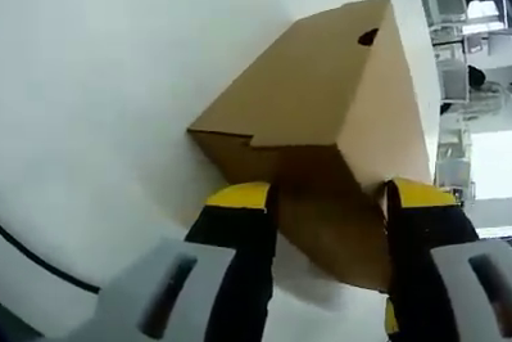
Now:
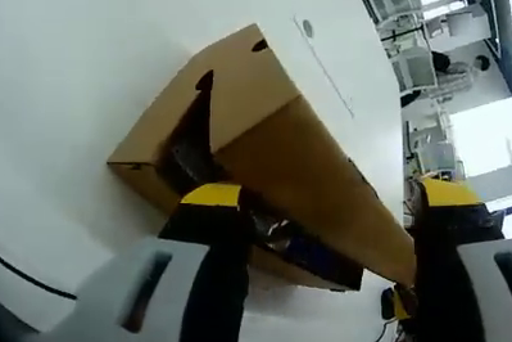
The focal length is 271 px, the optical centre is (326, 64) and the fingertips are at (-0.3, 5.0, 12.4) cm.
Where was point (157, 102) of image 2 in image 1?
[252, 66]
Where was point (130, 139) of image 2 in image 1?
[215, 106]
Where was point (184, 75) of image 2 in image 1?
[284, 41]
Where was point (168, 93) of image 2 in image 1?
[265, 59]
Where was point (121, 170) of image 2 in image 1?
[200, 138]
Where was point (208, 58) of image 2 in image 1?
[316, 27]
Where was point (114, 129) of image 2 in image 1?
[204, 87]
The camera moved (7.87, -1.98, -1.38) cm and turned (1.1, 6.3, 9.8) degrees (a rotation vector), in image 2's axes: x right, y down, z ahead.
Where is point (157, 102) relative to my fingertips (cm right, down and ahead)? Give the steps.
Match in image 1: (252, 66)
Lens distortion: too large to triangulate
Depth ≈ 19.6 cm
Right of the camera ≈ -14.4 cm
Down from the camera ≈ 3.2 cm
From the fingertips = (right, down, depth) - fingertips = (-14.4, 3.2, 19.6) - (-0.3, 5.0, 12.4) = (-14.1, -1.8, 7.2) cm
Between the fingers? no
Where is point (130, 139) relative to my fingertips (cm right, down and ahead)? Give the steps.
Match in image 1: (215, 106)
Lens distortion: too large to triangulate
Depth ≈ 15.9 cm
Right of the camera ≈ -14.8 cm
Down from the camera ≈ 5.7 cm
From the fingertips = (right, down, depth) - fingertips = (-14.8, 5.7, 15.9) - (-0.3, 5.0, 12.4) = (-14.5, 0.7, 3.5) cm
Between the fingers? no
